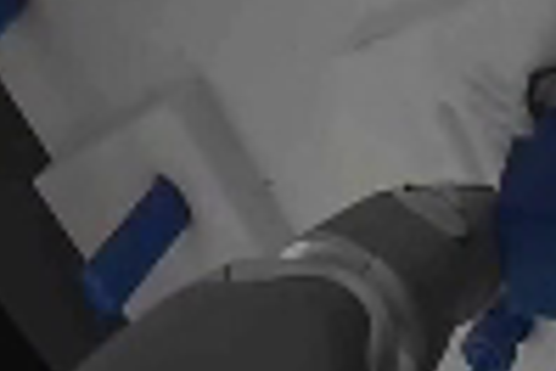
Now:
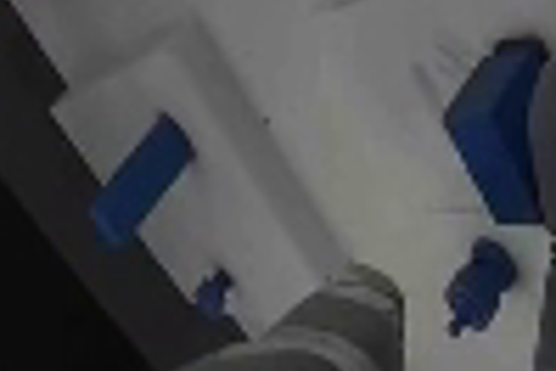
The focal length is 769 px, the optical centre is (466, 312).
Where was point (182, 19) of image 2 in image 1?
[182, 78]
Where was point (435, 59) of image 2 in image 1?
[463, 95]
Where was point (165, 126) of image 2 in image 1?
[161, 189]
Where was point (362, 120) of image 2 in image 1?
[378, 169]
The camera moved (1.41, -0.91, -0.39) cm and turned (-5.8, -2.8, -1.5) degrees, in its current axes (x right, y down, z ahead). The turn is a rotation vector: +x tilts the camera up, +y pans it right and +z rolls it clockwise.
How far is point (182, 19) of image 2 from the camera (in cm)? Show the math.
Match in image 1: (182, 78)
Lens distortion: too large to triangulate
Estimated depth: about 22.4 cm
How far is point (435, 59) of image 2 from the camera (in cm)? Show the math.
Match in image 1: (463, 95)
Lens distortion: too large to triangulate
Estimated depth: about 15.1 cm
